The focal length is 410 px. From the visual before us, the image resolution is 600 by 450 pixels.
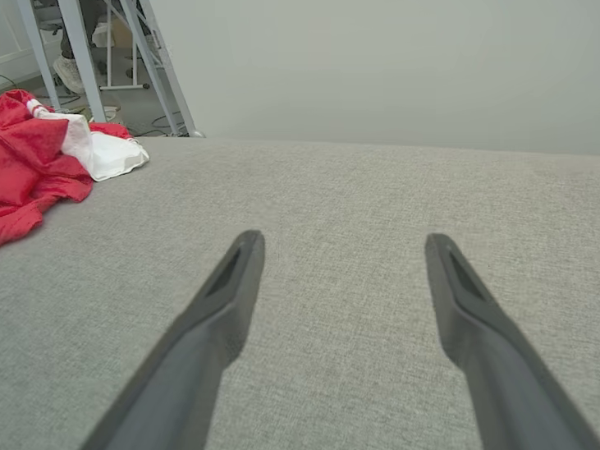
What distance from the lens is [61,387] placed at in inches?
9.47

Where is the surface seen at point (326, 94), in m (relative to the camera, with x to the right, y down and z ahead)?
(0.046, -0.221, 0.671)

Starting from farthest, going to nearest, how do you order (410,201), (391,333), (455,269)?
(410,201) → (391,333) → (455,269)

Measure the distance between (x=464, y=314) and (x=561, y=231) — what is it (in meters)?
0.226

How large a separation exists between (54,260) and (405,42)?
499mm

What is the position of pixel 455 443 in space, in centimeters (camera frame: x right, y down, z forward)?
(6.6, 9.3, 16.8)

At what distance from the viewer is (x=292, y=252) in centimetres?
28.6

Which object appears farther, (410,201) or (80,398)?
(410,201)

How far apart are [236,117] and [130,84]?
1.913 meters

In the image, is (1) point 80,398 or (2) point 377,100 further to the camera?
(2) point 377,100

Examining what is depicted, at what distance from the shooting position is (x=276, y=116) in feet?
2.478

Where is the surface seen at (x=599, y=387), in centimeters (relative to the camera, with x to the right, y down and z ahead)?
(13.4, 7.3, 17.0)

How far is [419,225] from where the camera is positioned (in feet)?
0.934

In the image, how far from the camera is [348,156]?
41.3cm

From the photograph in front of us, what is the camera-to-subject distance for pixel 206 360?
75 millimetres

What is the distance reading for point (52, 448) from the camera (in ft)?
0.699

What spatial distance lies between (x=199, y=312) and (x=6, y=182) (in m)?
0.424

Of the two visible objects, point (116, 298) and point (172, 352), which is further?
point (116, 298)

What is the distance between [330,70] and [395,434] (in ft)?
1.888

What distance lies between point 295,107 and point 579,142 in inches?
17.78

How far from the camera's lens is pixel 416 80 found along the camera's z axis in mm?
574

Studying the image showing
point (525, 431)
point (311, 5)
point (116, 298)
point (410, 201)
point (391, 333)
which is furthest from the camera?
point (311, 5)

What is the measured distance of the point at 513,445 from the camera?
2.34 inches
